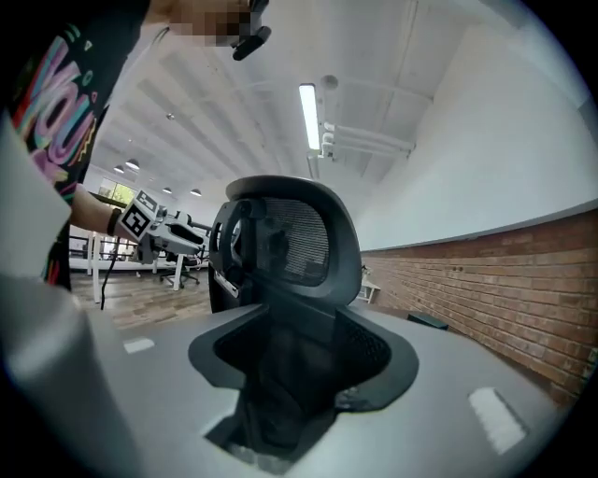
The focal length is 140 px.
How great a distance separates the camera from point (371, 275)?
106.08 inches

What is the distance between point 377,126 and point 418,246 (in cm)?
185.0

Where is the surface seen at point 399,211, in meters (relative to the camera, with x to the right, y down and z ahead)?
(1.513, -0.372, 1.894)

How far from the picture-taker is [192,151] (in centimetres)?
333.2

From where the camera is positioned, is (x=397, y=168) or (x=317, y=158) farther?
(x=317, y=158)

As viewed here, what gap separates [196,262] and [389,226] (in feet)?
10.618

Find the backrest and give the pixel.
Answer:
[291,239]

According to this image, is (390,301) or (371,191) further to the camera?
(371,191)

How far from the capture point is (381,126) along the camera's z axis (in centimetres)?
162.0

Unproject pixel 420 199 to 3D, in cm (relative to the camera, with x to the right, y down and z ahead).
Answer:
(142.8, -43.6, 136.9)

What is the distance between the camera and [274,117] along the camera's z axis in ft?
7.382

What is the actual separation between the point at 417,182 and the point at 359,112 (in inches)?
51.24

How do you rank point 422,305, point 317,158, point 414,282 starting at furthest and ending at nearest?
1. point 317,158
2. point 414,282
3. point 422,305

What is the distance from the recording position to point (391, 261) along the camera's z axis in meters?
1.970

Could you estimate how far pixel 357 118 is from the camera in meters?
1.701

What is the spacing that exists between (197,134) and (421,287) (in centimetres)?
521.3

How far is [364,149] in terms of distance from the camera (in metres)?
1.805

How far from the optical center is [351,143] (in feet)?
5.848
